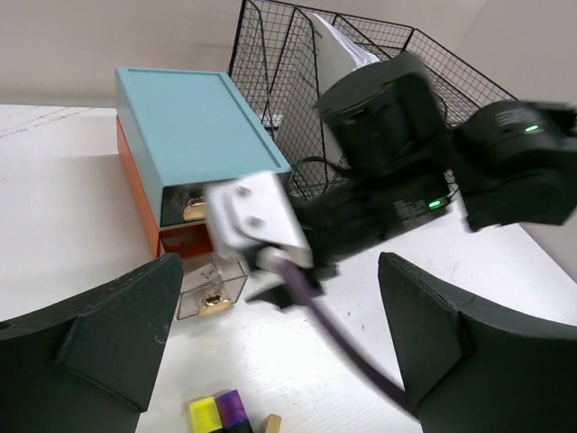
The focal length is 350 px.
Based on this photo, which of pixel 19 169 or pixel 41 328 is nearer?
pixel 41 328

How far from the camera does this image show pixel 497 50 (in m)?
0.823

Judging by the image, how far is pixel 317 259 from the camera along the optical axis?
26.8 centimetres

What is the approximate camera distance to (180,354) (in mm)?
396

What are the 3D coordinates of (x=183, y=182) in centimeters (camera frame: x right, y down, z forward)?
(-11.3, -4.1, 36.9)

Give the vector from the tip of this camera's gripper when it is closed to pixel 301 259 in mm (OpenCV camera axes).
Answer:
(12, 6, 62)

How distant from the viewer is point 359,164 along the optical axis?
0.229 m

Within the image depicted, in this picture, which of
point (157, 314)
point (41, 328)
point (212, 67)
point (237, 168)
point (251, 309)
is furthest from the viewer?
point (212, 67)

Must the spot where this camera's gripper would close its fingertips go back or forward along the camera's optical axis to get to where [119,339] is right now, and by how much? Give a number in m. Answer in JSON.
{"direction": "back", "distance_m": 0.053}

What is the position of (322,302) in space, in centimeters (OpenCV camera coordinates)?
(4.4, 11.5, 50.2)

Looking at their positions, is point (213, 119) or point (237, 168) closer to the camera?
point (237, 168)

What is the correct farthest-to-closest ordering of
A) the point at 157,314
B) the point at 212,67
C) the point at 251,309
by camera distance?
the point at 212,67, the point at 251,309, the point at 157,314

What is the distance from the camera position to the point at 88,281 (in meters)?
0.417

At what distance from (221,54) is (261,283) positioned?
17.81 inches

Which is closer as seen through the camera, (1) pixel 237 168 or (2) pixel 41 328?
(2) pixel 41 328

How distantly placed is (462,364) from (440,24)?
951 millimetres

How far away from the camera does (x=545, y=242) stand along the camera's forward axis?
78.3 cm

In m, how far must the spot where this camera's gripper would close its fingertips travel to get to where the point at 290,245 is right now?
0.052

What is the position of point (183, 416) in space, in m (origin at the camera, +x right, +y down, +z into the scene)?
(-0.110, 0.199, 0.357)

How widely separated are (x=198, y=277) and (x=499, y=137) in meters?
0.372

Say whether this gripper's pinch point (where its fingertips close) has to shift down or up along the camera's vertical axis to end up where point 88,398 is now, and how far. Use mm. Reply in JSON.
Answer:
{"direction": "down", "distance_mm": 25}

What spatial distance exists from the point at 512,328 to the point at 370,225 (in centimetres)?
18.8

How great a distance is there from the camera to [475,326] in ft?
0.233

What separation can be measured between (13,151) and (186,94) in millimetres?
271

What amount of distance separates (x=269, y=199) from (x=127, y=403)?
0.428 feet

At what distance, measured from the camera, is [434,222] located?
721 millimetres

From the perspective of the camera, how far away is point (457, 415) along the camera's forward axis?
8.0cm
